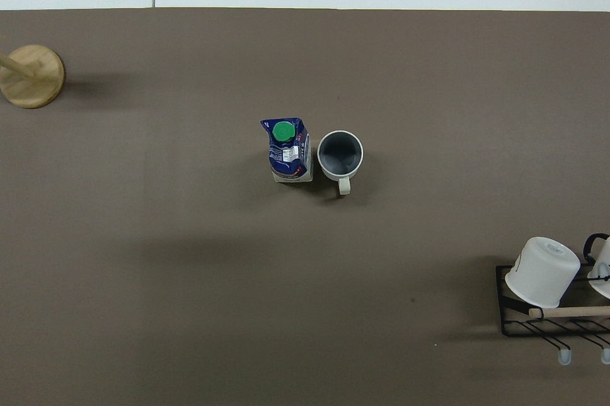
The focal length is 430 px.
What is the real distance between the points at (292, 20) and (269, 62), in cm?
10.1
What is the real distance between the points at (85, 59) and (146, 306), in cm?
51.8
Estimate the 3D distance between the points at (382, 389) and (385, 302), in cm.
16.0
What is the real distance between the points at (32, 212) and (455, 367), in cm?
87.4
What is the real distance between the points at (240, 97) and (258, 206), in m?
0.228
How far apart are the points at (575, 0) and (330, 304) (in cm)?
80.9
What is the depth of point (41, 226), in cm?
84.8
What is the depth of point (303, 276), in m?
0.842
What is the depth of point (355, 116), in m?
0.876
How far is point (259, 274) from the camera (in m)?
0.840
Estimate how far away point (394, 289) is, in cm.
83.8
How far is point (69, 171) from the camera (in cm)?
85.7
